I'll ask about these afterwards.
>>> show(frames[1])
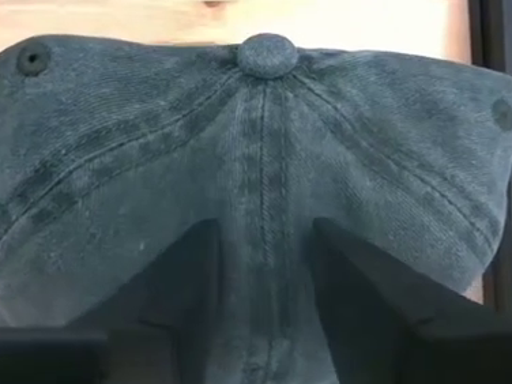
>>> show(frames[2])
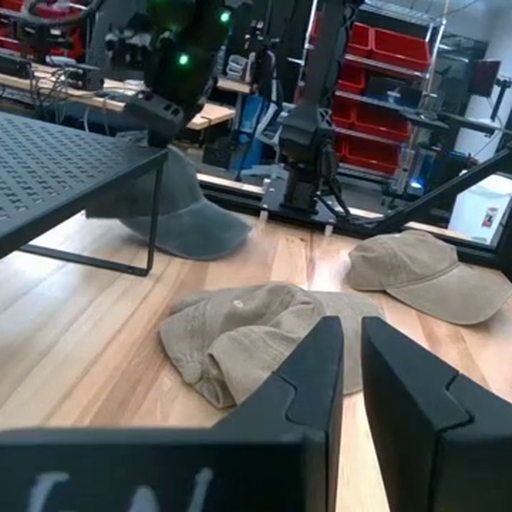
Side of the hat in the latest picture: right.
